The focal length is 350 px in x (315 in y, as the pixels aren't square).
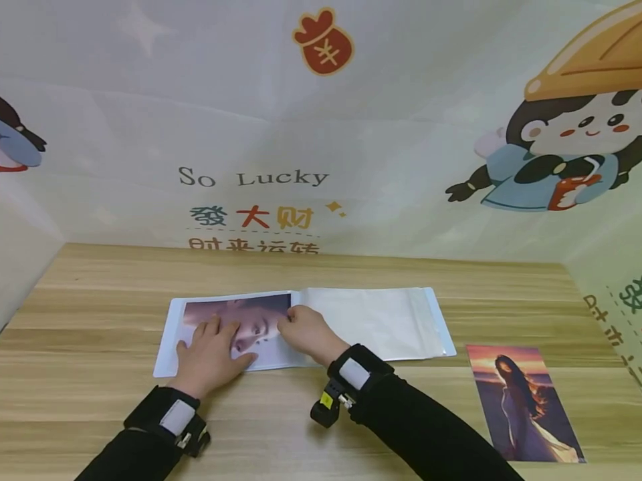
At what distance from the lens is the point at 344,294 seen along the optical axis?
612 mm

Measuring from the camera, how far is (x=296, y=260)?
68.6 centimetres

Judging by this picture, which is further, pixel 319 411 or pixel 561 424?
pixel 561 424

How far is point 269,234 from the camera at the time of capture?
64.1 cm

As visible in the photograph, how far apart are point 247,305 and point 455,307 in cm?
37.4

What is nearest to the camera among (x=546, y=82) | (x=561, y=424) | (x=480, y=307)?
(x=546, y=82)

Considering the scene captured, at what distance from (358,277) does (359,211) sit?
14.9cm

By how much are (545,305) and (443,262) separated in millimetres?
203

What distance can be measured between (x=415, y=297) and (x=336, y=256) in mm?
179

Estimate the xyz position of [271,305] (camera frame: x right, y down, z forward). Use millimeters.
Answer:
(-82, 121, 585)

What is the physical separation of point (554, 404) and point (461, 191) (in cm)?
38.5

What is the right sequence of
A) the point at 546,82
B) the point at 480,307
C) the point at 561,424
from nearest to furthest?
the point at 546,82 → the point at 561,424 → the point at 480,307

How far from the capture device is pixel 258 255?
2.255ft

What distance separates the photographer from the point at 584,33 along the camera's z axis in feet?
1.124

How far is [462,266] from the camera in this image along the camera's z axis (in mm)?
699

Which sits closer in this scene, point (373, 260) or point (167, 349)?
point (167, 349)

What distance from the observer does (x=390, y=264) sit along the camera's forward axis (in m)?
0.691

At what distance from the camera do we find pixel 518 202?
557mm

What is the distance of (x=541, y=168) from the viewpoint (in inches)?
19.42

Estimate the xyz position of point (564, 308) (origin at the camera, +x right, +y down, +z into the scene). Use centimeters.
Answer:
(46.0, 14.3, 63.6)

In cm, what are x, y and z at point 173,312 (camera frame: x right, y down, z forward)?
(-24.4, 13.3, 58.3)

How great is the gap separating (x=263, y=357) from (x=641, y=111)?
0.629 metres
